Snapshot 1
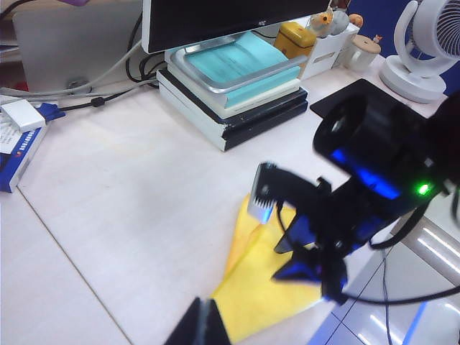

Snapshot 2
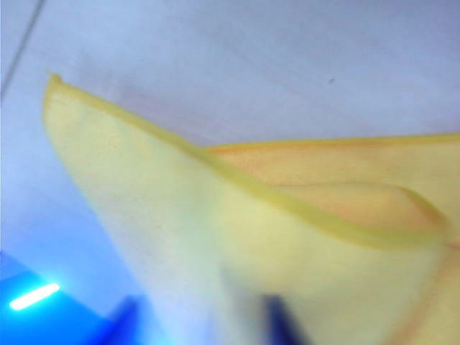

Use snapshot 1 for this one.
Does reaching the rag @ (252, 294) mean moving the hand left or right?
To center on the rag @ (252, 294), the arm must translate right.
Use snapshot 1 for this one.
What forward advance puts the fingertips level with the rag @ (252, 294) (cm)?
Along where the gripper points, the separation between its tips and the rag @ (252, 294) is 23.6 centimetres.
